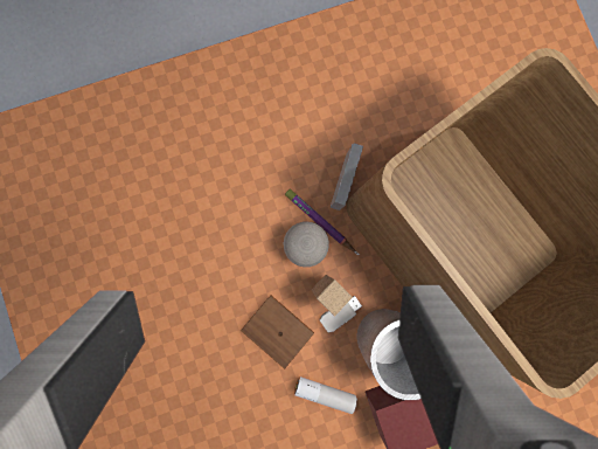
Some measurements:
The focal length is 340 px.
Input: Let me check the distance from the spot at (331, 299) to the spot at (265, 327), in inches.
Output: 4.4
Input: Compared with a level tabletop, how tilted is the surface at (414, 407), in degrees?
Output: 0
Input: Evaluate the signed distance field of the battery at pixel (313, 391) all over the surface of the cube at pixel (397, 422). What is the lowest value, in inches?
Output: 0.5
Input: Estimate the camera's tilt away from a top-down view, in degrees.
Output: 5
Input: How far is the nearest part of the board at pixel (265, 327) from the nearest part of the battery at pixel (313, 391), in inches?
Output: 0.8
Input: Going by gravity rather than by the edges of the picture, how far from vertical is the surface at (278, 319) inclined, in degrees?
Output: 90
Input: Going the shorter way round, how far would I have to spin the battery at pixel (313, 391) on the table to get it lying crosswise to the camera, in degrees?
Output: 18
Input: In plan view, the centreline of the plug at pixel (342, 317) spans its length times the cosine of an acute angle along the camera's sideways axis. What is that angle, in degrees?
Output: 35
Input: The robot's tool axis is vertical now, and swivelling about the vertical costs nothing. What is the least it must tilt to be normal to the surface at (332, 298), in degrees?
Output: 0
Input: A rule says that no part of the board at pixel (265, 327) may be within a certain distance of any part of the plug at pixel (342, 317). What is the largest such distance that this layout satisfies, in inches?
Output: 0.6
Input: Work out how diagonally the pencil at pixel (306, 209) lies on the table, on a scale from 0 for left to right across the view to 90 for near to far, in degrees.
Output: 42
